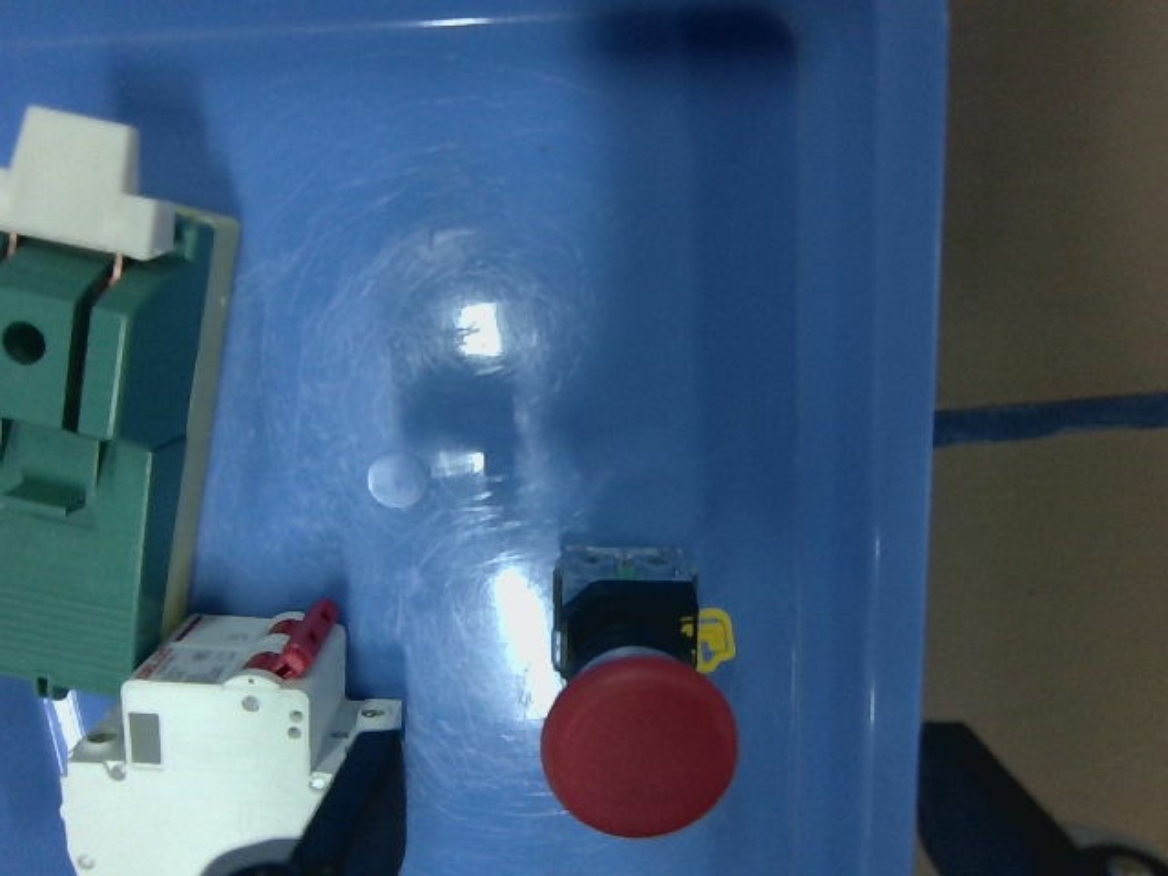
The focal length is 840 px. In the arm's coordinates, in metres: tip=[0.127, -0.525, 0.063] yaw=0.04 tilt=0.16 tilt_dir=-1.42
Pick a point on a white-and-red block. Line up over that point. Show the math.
White-and-red block: pixel (208, 747)
Going straight down, the gripper lands at: (654, 744)
Gap right in the image: about -0.098 m
Gap up in the image: about -0.019 m
Image right, in the arm's axes = (cos(yaw), sin(yaw)) = (cos(0.04), sin(0.04)) = (0.999, 0.040)
Image up, in the arm's axes = (-sin(yaw), cos(yaw)) = (-0.040, 0.999)
Move = gap right * image right + gap up * image up = -0.098 * (0.999, 0.040) + (-0.019) * (-0.040, 0.999) = (-0.097, -0.023) m
Goal = tip + move = (0.127, -0.525) + (-0.097, -0.023) = (0.030, -0.548) m
Distance to move = sqrt((-0.097)^2 + (-0.023)^2) = 0.100 m
Lined up already (within 0.02 m)? 0.100 >= 0.02, so no
